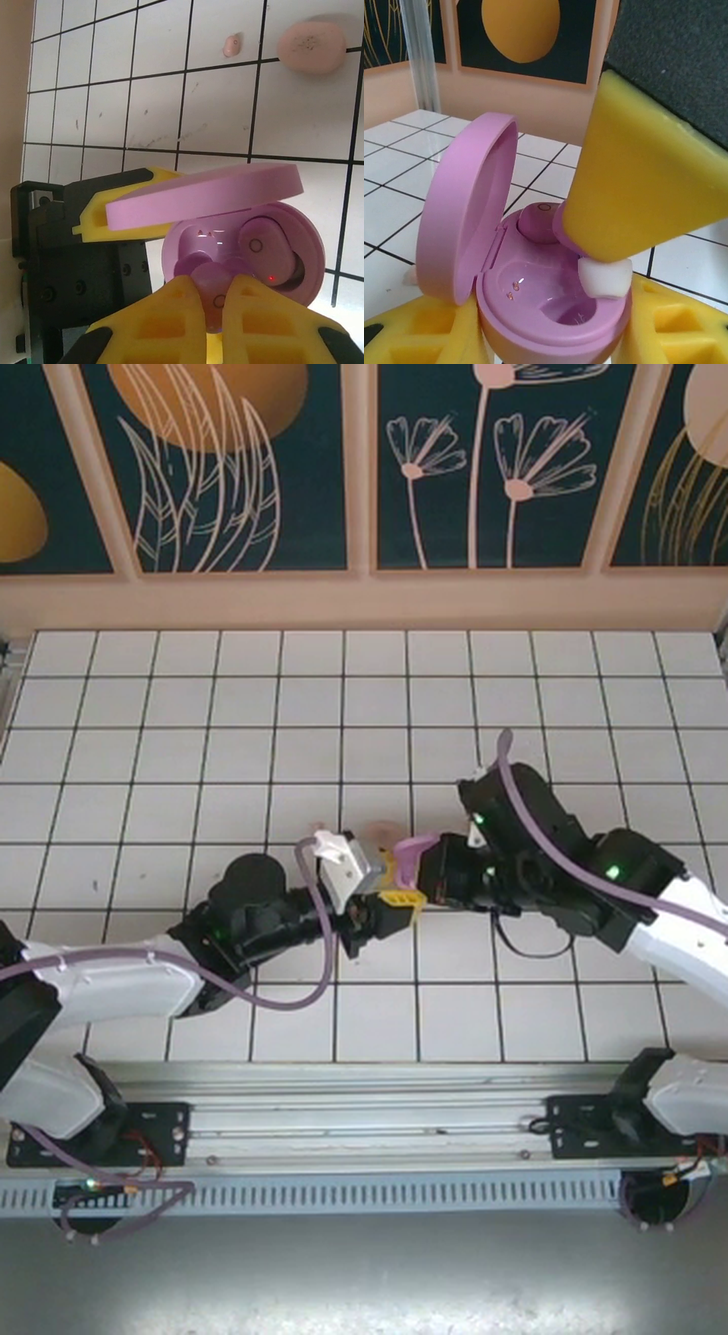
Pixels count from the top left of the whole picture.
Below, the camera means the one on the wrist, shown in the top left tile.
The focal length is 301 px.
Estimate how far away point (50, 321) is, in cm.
12.5
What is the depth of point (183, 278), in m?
0.090
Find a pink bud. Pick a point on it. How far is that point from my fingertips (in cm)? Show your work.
Where the fingertips would meet: at (213, 295), depth ≈ 9.3 cm
Pink bud: at (230, 45), depth ≈ 32.2 cm
Ahead = object depth - fingertip depth = 32.2 - 9.3 = 22.9 cm
Right of the fingertips ≈ 2.4 cm
Down from the fingertips ≈ -18.5 cm
Distance = √(ahead² + right² + down²) = √(22.9² + 2.4² + (-18.5)²) = 29.5 cm
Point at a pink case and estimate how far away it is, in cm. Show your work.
Position in the image: (311, 47)
Opposite edges: (276, 48), (346, 48)
Size in the image = 346 - 276 = 70 px
Real size ≈ 5.9 cm
Depth = focal length × real size / size in the image = 301 × 5.9 / 70 = 25.4 cm
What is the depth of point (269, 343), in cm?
5.7
